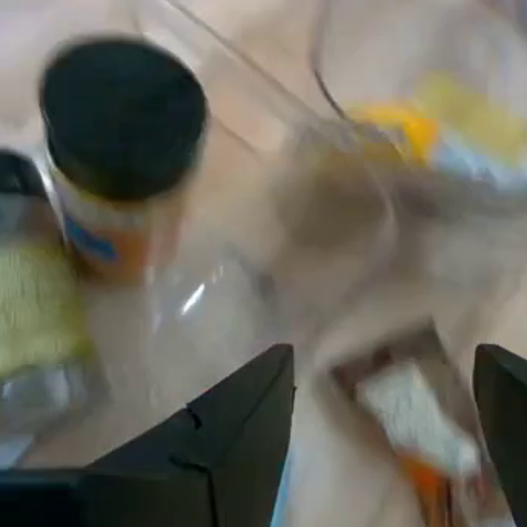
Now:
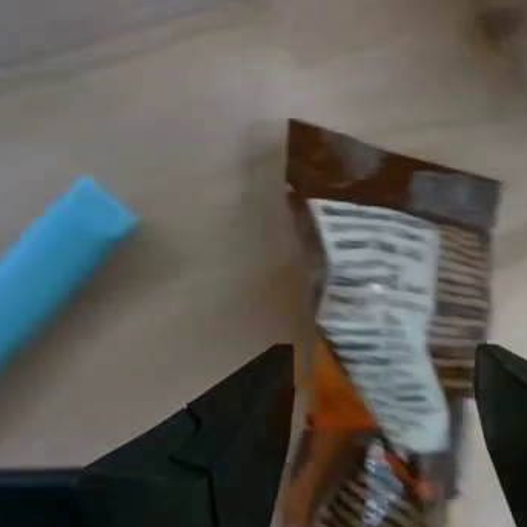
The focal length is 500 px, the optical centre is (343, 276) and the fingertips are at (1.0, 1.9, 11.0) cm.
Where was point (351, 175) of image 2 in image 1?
[365, 368]
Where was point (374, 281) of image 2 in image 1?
[401, 402]
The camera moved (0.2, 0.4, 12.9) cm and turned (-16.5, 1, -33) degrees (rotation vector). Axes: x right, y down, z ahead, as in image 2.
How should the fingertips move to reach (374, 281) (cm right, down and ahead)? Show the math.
In image 1: (401, 402)
Lens distortion: too large to triangulate
Depth by eye ≈ 11.1 cm
Right of the camera = (x - centre x) * depth / focal length = (374 - 343) * 11.1 / 500 = 0.7 cm
Down from the camera = (y - centre y) * depth / focal length = (281 - 276) * 11.1 / 500 = 0.1 cm
Offset = (right, down, depth) - fingertips = (0.7, 0.1, 11.1) - (1.0, 1.9, 11.0) = (-0.3, -1.8, 0.1) cm
Between the fingers? maybe
